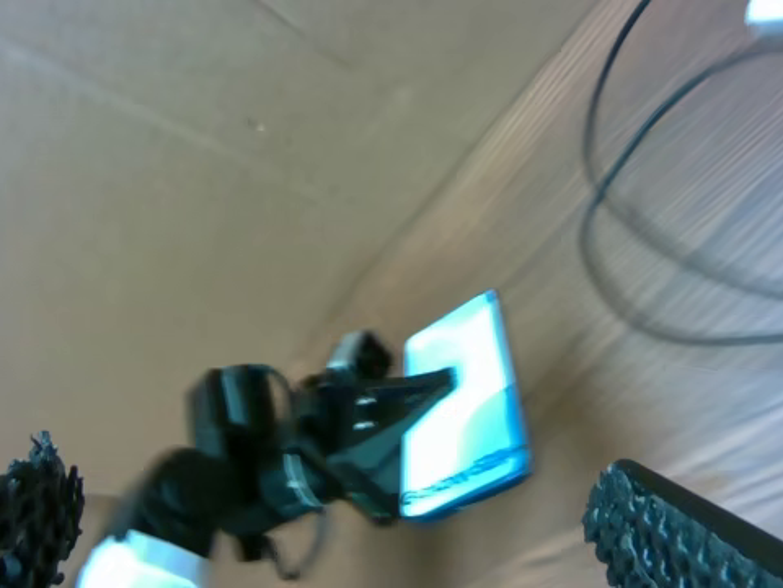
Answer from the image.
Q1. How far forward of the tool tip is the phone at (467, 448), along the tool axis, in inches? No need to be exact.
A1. 6 inches more.

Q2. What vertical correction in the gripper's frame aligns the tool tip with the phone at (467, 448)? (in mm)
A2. The TCP, moving up or down in the gripper's own frame to center on the phone at (467, 448), needs to go 124 millimetres down.

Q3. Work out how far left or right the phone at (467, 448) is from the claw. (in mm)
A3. 64 millimetres right to line up with the phone at (467, 448).

